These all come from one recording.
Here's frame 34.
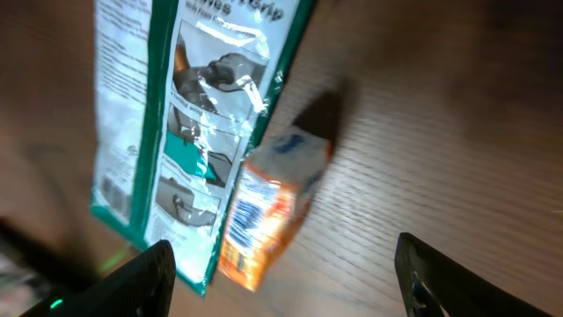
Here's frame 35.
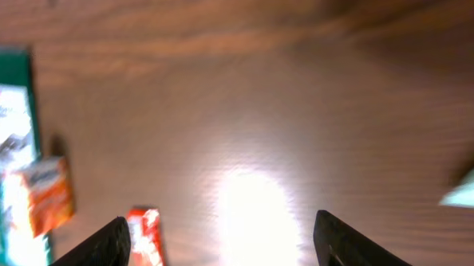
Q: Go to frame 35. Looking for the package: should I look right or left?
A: left
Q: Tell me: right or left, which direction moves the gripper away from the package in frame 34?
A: right
